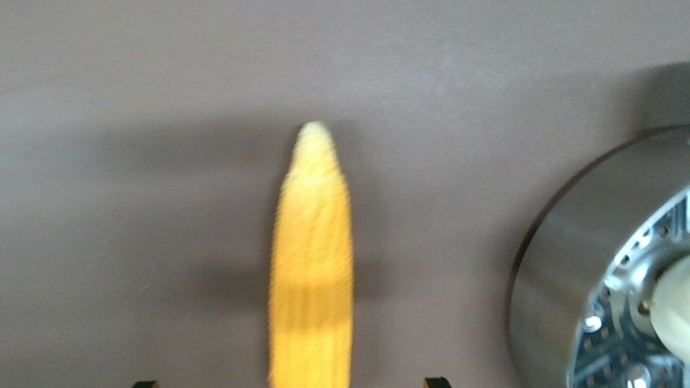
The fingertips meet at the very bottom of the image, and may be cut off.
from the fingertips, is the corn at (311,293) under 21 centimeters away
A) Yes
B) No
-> A) Yes
